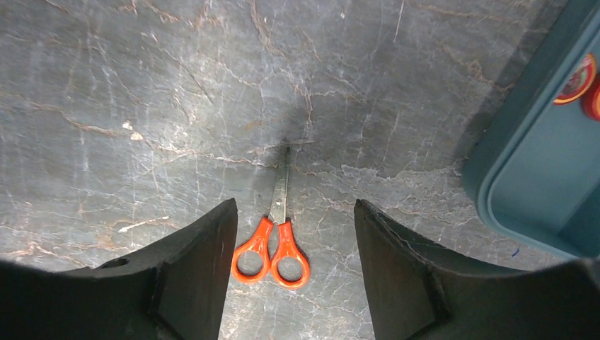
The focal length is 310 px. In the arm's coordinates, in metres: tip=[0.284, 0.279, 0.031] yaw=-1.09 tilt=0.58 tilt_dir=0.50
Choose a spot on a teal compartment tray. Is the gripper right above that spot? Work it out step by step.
Teal compartment tray: at (532, 166)
Going straight down, the gripper lands at: (296, 188)
Gap right in the image ≈ 0.126 m
Gap up in the image ≈ 0.014 m
Image right, in the arm's axes = (cos(yaw), sin(yaw)) = (cos(-1.09), sin(-1.09)) = (0.462, -0.887)
Image up, in the arm's axes = (-sin(yaw), cos(yaw)) = (0.887, 0.462)
Move = gap right · image right + gap up · image up = 0.126 · (0.462, -0.887) + 0.014 · (0.887, 0.462) = (0.071, -0.105) m
New position = tip + move = (0.284, 0.279) + (0.071, -0.105) = (0.355, 0.174) m
Length of the move = √(0.071² + (-0.105)²) = 0.127 m
Lined up (within 0.02 m)? 0.127 ≥ 0.02, so no
